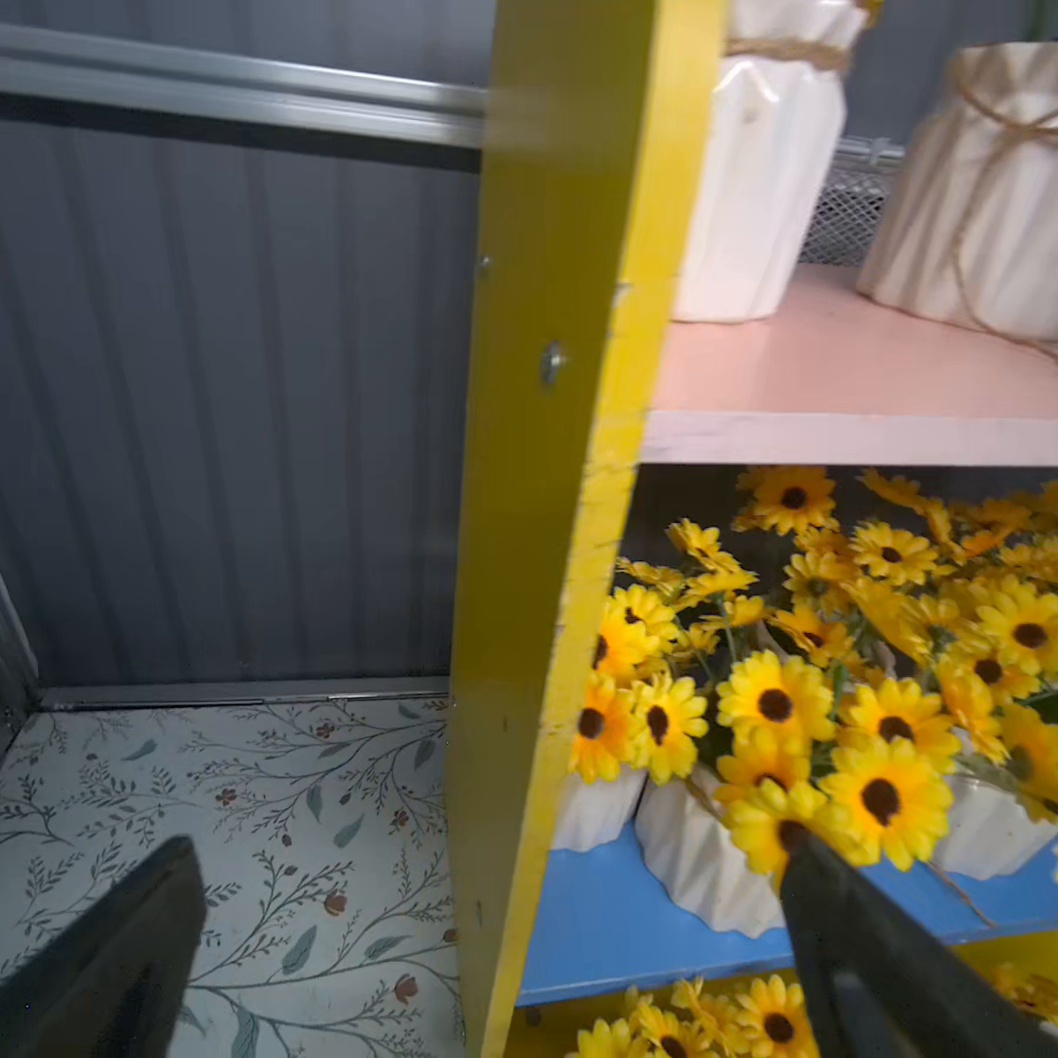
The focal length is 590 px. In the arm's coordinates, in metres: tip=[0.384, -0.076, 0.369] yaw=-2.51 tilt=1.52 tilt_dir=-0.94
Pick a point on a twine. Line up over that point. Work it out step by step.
Twine: pixel (786, 49)
Going straight down, the gripper lands: below the image
Error right in the image ≈ 0.066 m
Error up in the image ≈ 0.138 m
Image right, in the arm's axes = (cos(yaw), sin(yaw)) = (cos(-2.51), sin(-2.51)) = (-0.807, -0.590)
Image up, in the arm's axes = (-sin(yaw), cos(yaw)) = (0.590, -0.807)
Move = error right × image right + error up × image up = 0.066 × (-0.807, -0.590) + 0.138 × (0.590, -0.807) = (0.028, -0.150) m
Goal = tip + move = (0.384, -0.076) + (0.028, -0.150) = (0.412, -0.226) m
Distance to move = √(0.028² + (-0.150)²) = 0.153 m
Lined up before moving (within 0.02 m)? 0.153 ≥ 0.02, so no
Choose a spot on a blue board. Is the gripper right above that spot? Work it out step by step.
Blue board: pixel (609, 938)
Going straight down, the gripper lands: below the image
Error right in the image ≈ 0.080 m
Error up in the image ≈ 0.099 m
Image right, in the arm's axes = (cos(yaw), sin(yaw)) = (cos(-2.51), sin(-2.51)) = (-0.807, -0.590)
Image up, in the arm's axes = (-sin(yaw), cos(yaw)) = (0.590, -0.807)
Move = error right × image right + error up × image up = 0.080 × (-0.807, -0.590) + 0.099 × (0.590, -0.807) = (-0.006, -0.127) m
Goal = tip + move = (0.384, -0.076) + (-0.006, -0.127) = (0.378, -0.203) m
Distance to move = √((-0.006)² + (-0.127)²) = 0.127 m
Lined up (within 0.02 m)? 0.127 ≥ 0.02, so no
